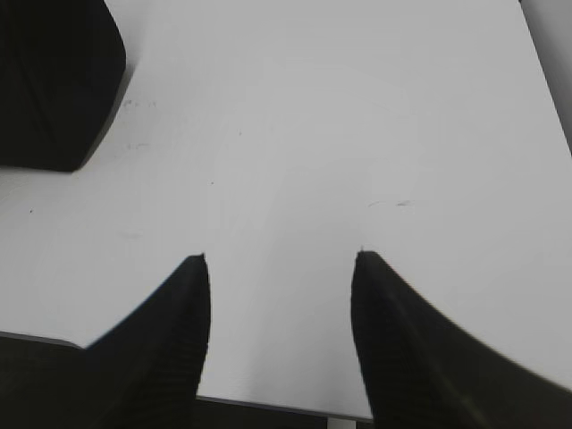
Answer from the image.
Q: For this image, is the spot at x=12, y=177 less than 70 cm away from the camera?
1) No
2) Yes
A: 2) Yes
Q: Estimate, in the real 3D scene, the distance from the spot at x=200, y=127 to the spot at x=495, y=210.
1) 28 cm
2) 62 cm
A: 1) 28 cm
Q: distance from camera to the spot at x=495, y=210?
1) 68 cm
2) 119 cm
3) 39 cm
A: 3) 39 cm
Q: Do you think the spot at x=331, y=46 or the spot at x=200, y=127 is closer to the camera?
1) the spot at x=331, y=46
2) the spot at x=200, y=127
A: 2) the spot at x=200, y=127
